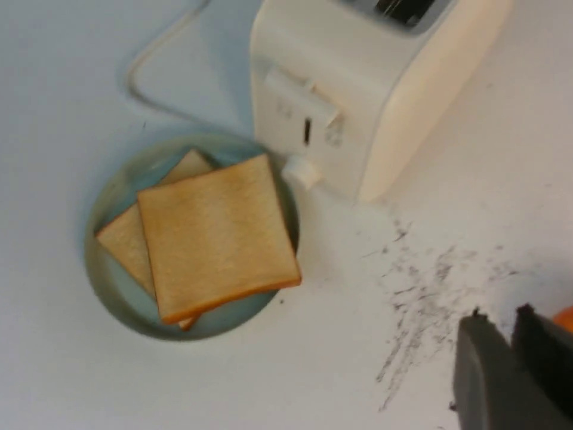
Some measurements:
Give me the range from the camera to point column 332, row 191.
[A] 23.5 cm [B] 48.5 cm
B
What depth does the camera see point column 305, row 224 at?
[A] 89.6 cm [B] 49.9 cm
B
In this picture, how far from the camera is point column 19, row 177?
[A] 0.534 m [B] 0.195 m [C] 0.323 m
A
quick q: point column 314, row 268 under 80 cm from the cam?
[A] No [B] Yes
B
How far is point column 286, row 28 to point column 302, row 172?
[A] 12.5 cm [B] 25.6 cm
A
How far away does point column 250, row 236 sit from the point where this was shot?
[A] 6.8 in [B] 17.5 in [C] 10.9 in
B
